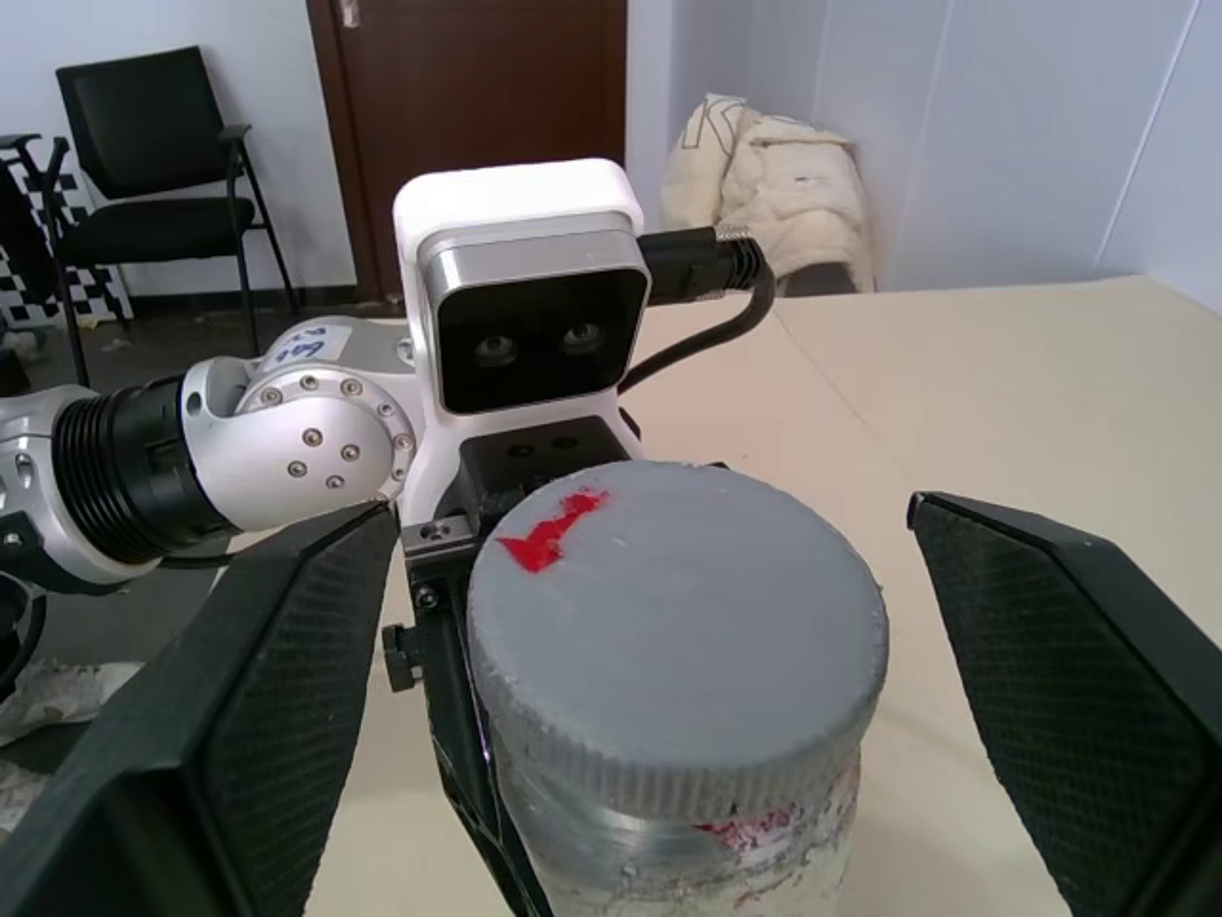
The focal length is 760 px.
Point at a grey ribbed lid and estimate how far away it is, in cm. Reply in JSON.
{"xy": [684, 667], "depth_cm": 7.5}
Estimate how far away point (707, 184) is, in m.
1.31
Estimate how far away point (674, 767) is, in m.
0.07
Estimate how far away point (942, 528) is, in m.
0.09
